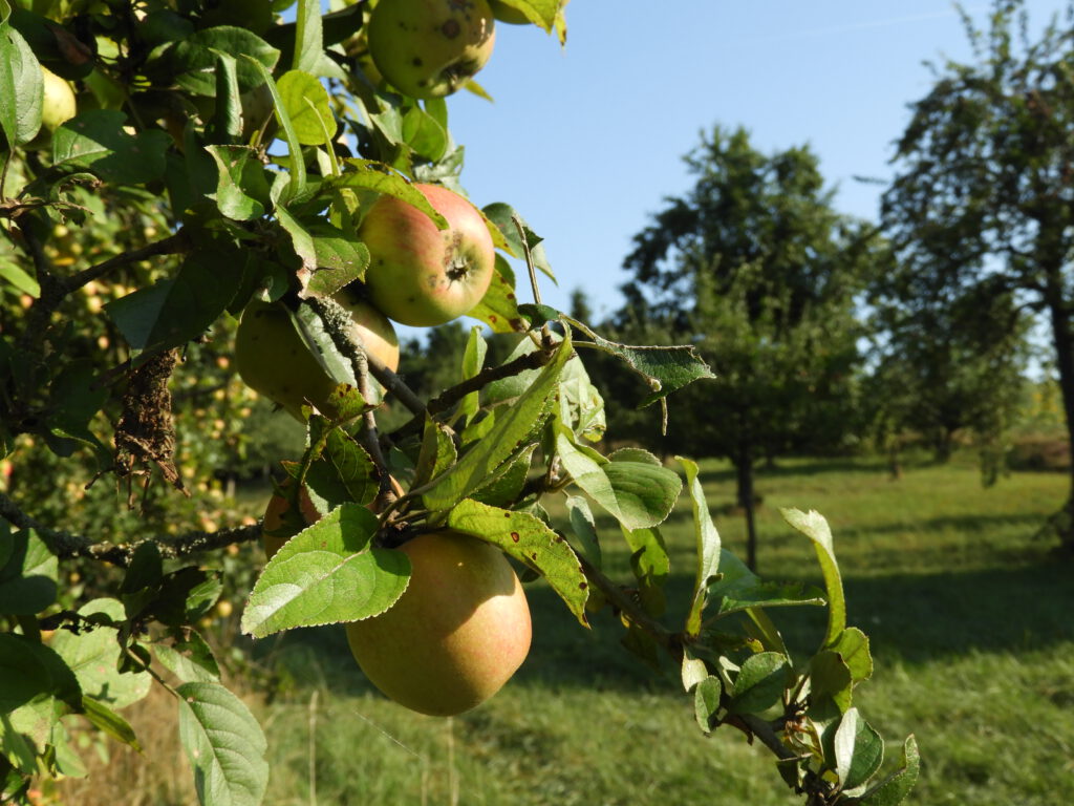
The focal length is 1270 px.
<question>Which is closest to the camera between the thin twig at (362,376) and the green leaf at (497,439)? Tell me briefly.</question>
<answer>Going with the green leaf.</answer>
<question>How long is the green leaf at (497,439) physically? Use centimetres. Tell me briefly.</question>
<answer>Around 7.5cm, longest side.</answer>
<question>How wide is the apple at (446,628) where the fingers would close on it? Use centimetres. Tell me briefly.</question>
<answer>Best guess: 7.5cm.</answer>
